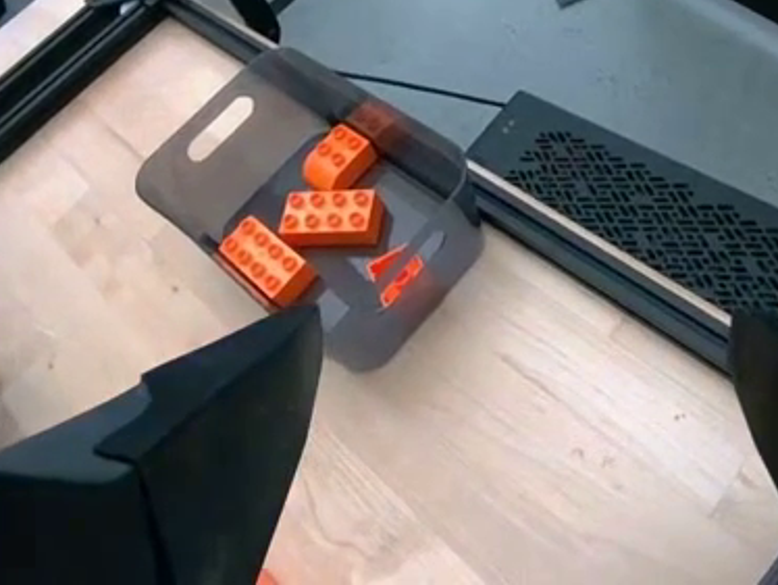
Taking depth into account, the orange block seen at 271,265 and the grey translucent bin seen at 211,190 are 8.1 centimetres apart.
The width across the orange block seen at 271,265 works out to 3.4 centimetres.
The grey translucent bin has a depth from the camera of 47.1 centimetres.
